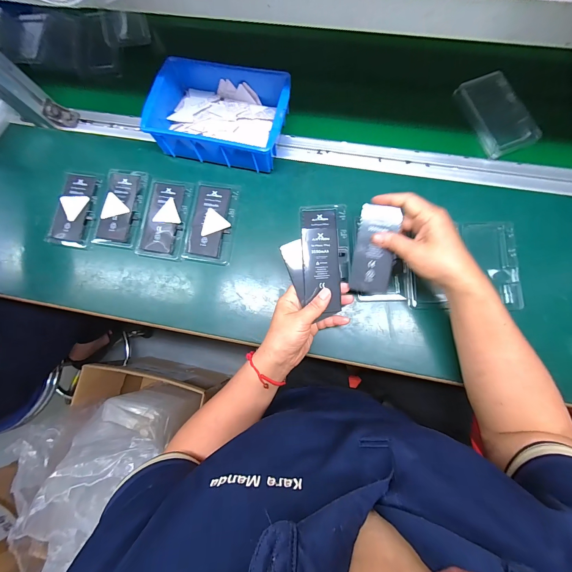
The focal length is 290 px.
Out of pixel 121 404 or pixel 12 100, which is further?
pixel 121 404

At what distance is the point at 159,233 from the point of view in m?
0.453

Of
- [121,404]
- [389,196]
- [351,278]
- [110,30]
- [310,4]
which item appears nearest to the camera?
[310,4]

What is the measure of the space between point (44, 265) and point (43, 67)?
33.5cm

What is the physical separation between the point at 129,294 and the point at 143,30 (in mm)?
469

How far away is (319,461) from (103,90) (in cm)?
71.3

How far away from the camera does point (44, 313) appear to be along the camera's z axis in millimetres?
655

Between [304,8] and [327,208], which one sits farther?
[327,208]

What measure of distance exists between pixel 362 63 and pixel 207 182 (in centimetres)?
40.7

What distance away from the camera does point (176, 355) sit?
1.188 meters

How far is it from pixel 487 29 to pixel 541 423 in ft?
1.341

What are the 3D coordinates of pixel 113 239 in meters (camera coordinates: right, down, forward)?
(-0.275, -0.073, 0.459)

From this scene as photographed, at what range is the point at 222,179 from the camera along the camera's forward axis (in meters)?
0.460

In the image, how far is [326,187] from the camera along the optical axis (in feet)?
1.478

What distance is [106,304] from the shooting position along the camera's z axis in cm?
45.4

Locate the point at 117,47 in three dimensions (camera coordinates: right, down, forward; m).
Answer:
(-0.295, -0.417, 0.505)

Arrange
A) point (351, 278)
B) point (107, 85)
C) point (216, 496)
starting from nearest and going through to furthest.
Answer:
point (216, 496)
point (351, 278)
point (107, 85)

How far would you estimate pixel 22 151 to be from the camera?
1.704ft

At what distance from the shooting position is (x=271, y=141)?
1.321 feet

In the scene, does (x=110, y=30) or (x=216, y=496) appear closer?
(x=216, y=496)

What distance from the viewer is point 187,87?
0.470 metres

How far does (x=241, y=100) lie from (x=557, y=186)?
50.6 centimetres

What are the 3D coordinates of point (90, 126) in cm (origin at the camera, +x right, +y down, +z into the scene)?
(-33.5, -27.4, 49.5)
